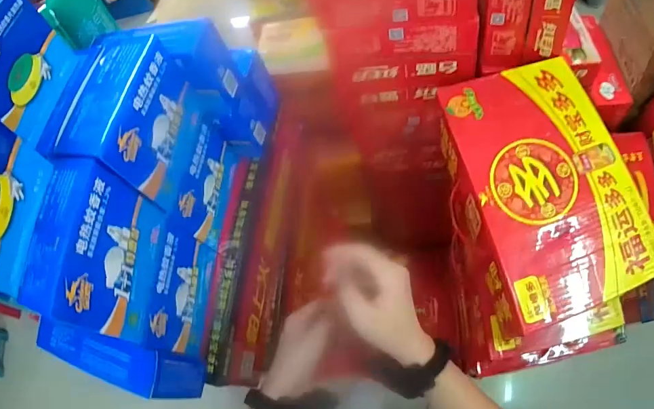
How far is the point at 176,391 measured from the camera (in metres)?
0.383

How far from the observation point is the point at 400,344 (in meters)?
0.383

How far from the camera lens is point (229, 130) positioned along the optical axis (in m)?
0.491

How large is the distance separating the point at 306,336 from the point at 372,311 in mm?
109

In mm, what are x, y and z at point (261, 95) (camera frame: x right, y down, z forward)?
(-87, -140, 524)

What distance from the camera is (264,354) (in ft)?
1.813

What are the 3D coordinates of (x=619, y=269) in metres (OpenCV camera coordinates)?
(0.329, 0.089, 0.387)

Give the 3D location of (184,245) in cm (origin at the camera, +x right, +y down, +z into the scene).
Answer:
(-15.2, 4.7, 42.9)

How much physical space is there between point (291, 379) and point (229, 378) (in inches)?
3.16

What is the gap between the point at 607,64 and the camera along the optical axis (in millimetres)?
880

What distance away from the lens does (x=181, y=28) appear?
0.381m

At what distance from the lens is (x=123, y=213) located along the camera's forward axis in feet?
1.092

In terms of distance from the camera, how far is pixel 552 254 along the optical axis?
17.32 inches

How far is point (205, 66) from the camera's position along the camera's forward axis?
41.1 centimetres
